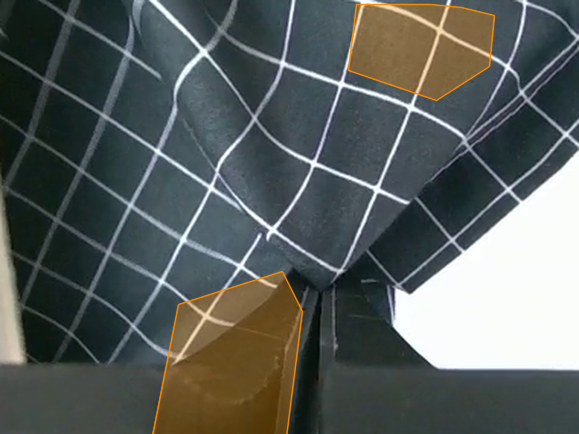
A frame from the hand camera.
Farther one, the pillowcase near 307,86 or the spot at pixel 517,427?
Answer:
The pillowcase near 307,86.
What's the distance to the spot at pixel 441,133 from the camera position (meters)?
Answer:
0.134 m.
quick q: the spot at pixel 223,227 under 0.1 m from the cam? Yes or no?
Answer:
No.
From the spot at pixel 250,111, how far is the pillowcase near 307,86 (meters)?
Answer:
0.014 m.
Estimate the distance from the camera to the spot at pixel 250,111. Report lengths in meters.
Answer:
0.133 m.
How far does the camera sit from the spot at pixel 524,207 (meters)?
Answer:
0.151 m.
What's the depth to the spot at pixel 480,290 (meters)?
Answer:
0.161 m.
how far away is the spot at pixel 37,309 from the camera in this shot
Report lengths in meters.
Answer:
0.181 m.
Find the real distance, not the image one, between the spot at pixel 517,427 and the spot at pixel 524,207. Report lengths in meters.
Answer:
0.130 m.
